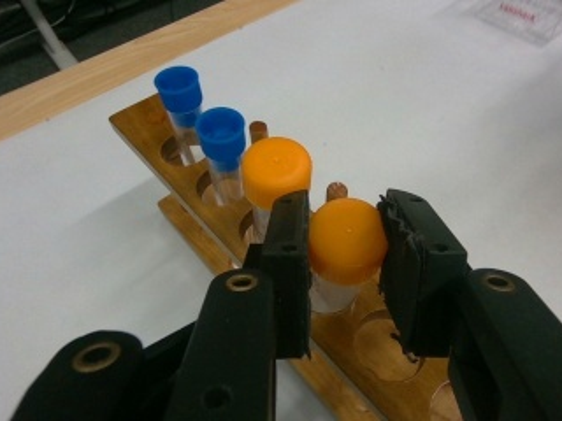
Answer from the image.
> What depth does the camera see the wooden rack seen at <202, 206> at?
Approximately 15.7 centimeters.
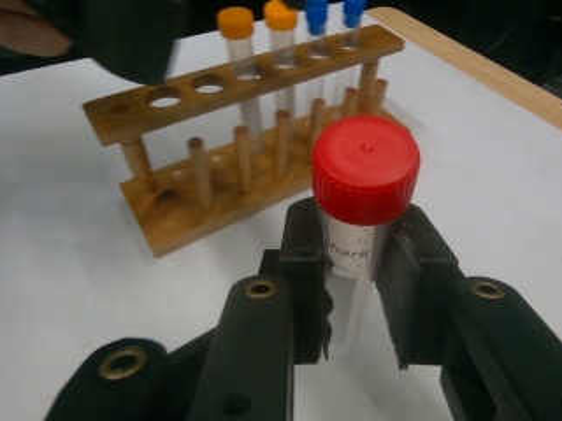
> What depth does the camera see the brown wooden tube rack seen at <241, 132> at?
Approximately 23.9 centimeters.
